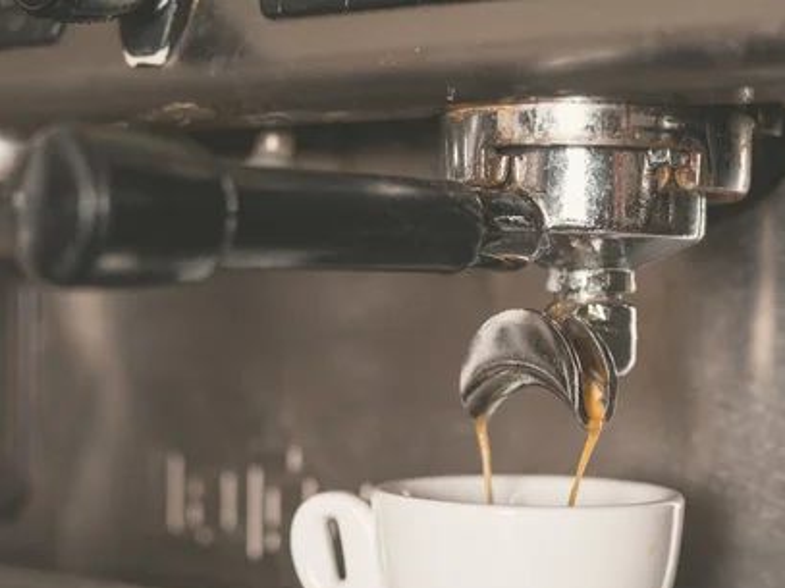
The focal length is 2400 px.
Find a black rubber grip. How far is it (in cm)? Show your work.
Location: (220, 214)
Edges: (16, 203), (487, 230)
Size in pixels = √((487 − 16)² + (230 − 203)²) = 472 px
True size ≈ 11.0 cm
Distance = focal length × true size / size in pixels = 2400 × 11.0 / 472 = 55.9 cm
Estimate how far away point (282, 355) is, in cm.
89.4
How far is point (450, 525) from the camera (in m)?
0.679
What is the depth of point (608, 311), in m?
0.713
